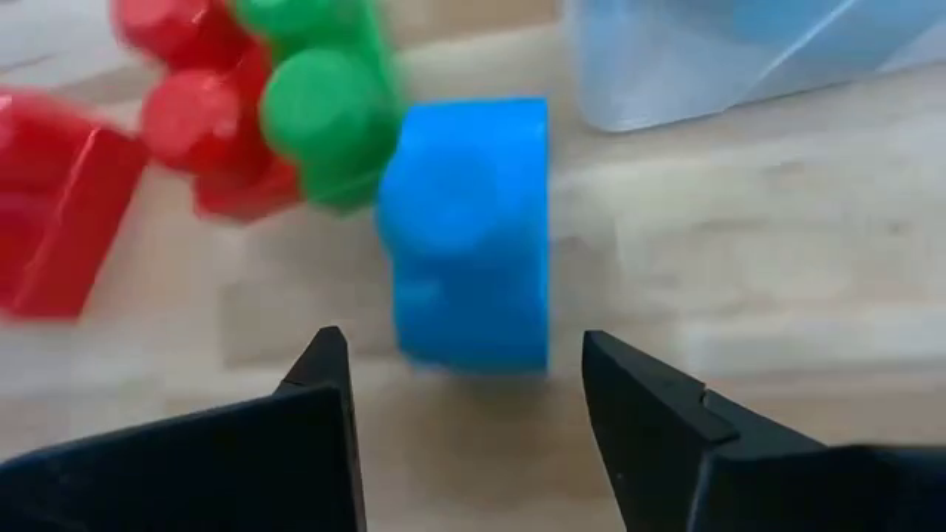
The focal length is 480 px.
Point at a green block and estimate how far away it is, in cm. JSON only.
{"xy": [333, 101], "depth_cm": 10.7}
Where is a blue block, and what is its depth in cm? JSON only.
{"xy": [461, 192], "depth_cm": 8.9}
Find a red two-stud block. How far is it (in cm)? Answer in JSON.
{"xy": [201, 138], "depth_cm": 11.0}
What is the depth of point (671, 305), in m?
0.13
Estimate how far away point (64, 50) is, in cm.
16.3
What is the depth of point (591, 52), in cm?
13.5
